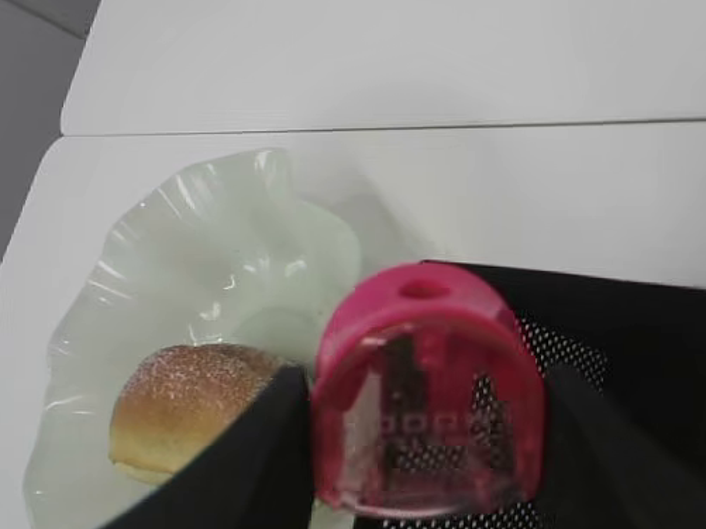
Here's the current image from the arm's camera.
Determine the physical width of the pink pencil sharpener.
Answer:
3.5 cm.
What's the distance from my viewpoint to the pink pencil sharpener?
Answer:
10.3 cm.
